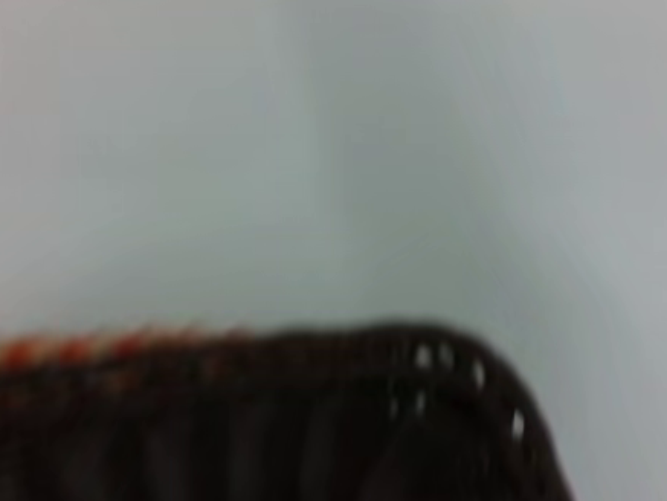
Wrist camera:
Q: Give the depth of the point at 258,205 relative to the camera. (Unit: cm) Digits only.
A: 37.3
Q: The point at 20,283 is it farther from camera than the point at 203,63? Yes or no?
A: No.
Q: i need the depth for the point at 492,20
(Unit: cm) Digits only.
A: 43.1
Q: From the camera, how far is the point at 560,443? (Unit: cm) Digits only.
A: 34.2
